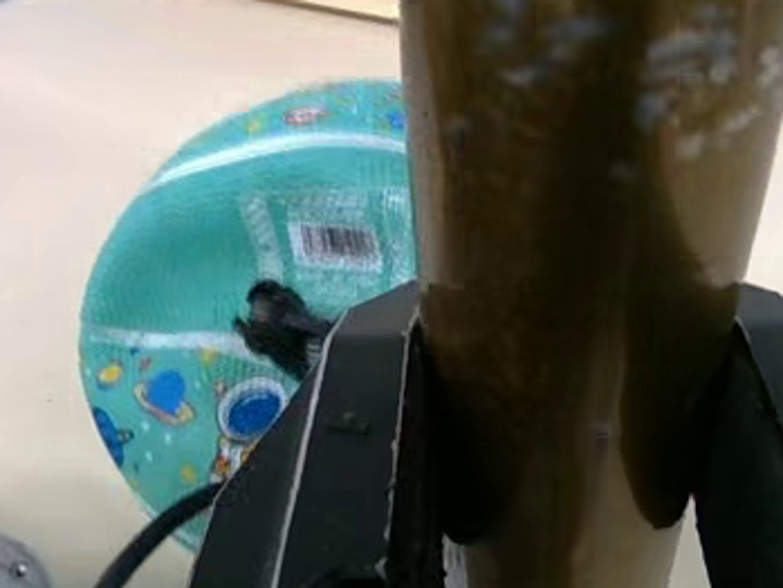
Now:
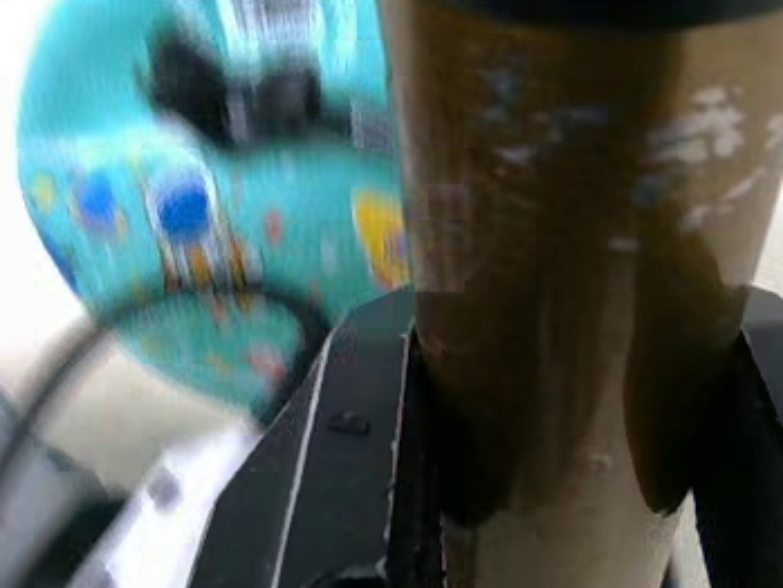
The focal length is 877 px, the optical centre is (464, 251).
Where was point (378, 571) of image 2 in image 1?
on the gripper
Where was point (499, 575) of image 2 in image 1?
on the gripper
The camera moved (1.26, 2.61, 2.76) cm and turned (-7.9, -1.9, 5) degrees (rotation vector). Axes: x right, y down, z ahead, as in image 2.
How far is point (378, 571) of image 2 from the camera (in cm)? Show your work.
Same point in image 1: it moves with the camera, so can't triangulate
Depth ≈ 5.5 cm
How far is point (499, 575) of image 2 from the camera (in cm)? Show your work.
Same point in image 1: it moves with the camera, so can't triangulate
Depth ≈ 8.5 cm
